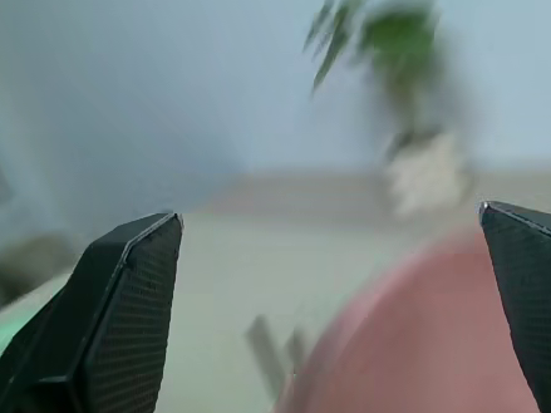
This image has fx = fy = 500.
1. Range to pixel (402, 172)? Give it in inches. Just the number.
24.9
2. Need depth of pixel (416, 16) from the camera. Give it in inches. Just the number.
23.6
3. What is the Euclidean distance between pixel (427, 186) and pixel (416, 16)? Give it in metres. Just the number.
0.212
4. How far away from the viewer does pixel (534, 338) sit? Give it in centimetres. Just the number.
8.2
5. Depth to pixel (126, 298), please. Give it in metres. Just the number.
0.070
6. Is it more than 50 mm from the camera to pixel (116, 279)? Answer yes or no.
yes
